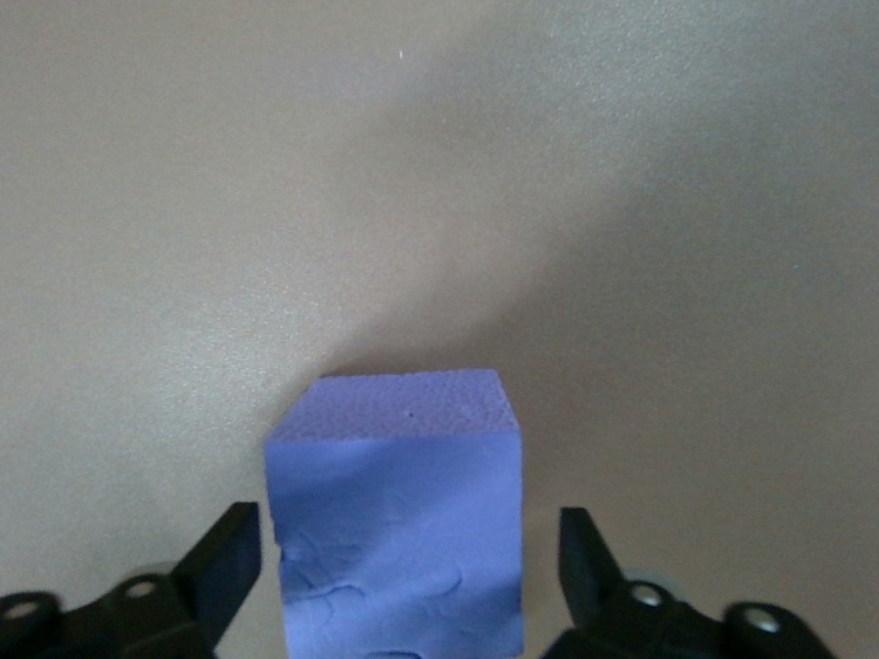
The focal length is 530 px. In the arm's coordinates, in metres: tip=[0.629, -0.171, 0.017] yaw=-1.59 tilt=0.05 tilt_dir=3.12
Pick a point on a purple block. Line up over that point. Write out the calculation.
Purple block: at (397, 534)
Where the gripper would land: (410, 536)
Offset right in the image ≈ 0.000 m
Offset up in the image ≈ 0.021 m
Image right, in the arm's axes = (cos(yaw), sin(yaw)) = (cos(-1.59), sin(-1.59)) = (-0.019, -1.000)
Image up, in the arm's axes = (-sin(yaw), cos(yaw)) = (1.000, -0.019)
Move = offset right · image right + offset up · image up = 0.000 · (-0.019, -1.000) + 0.021 · (1.000, -0.019) = (0.021, 0.000) m
Target = tip + move = (0.629, -0.171) + (0.021, 0.000) = (0.650, -0.171) m
Distance to move = √(0.021² + 0.000²) = 0.021 m
Already lined up (within 0.02 m)? 0.021 ≥ 0.02, so no
